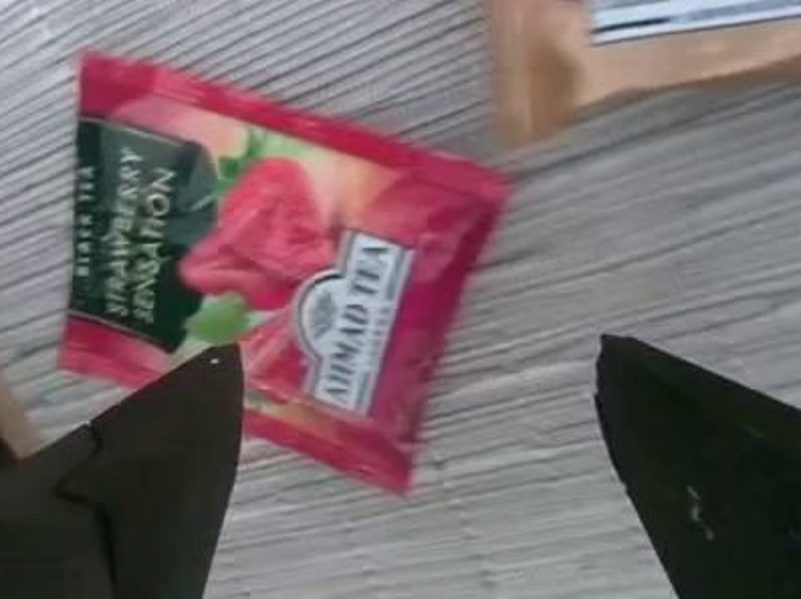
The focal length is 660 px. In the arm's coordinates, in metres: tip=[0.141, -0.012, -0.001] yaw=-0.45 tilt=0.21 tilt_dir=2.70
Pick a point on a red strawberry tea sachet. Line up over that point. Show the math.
Red strawberry tea sachet: at (281, 234)
Going straight down, the gripper lands at: (417, 338)
Gap right in the picture ≈ -0.024 m
Gap up in the picture ≈ 0.018 m
Picture right, in the arm's axes = (cos(yaw), sin(yaw)) = (cos(-0.45), sin(-0.45)) = (0.900, -0.435)
Picture up, in the arm's axes = (-sin(yaw), cos(yaw)) = (0.435, 0.900)
Move = gap right · picture right + gap up · picture up = -0.024 · (0.900, -0.435) + 0.018 · (0.435, 0.900) = (-0.014, 0.027) m
New position = tip + move = (0.141, -0.012) + (-0.014, 0.027) = (0.127, 0.015) m
Distance to move = √((-0.014)² + 0.027²) = 0.030 m
Lined up before moving (within 0.02 m)? 0.030 ≥ 0.02, so no
